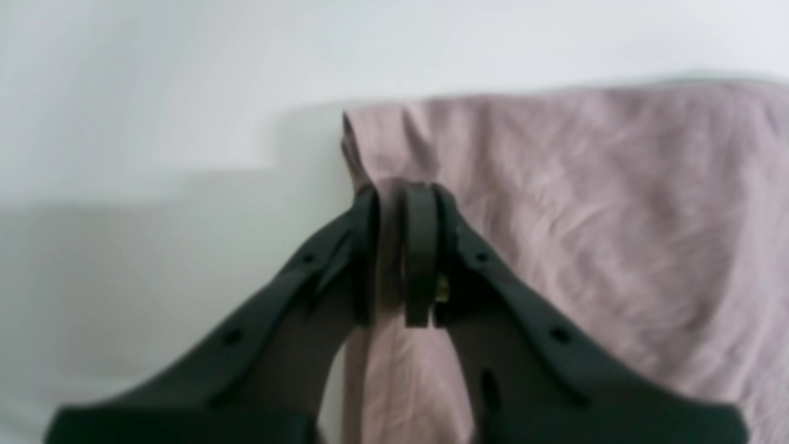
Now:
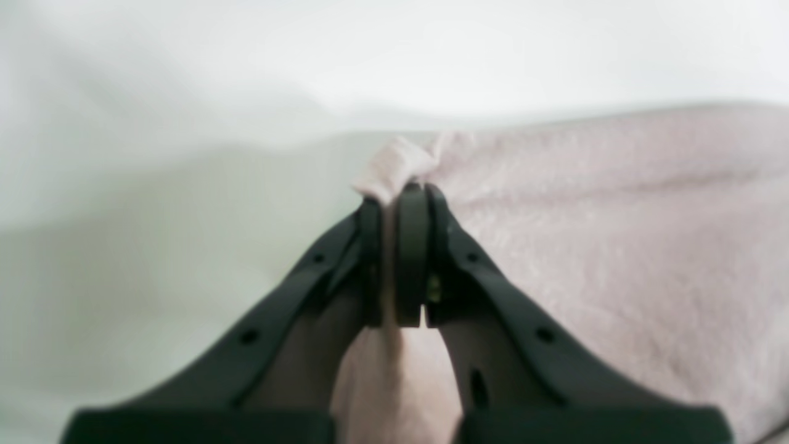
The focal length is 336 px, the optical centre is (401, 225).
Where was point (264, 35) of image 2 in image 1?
out of view
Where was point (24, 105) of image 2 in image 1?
out of view
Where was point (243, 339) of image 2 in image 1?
on the gripper
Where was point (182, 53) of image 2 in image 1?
out of view
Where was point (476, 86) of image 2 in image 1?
out of view
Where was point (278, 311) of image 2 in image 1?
on the gripper
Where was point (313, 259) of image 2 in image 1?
on the gripper
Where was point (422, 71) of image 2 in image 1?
out of view
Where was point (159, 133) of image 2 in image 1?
out of view
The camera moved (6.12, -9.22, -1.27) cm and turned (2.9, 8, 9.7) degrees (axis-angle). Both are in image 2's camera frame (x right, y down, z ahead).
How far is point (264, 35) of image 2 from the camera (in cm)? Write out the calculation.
In image 1: out of view, so can't triangulate
Depth by eye ~ 12.9 cm
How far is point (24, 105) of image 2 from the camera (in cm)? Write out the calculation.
In image 1: out of view, so can't triangulate
Depth by eye ~ 11.6 cm
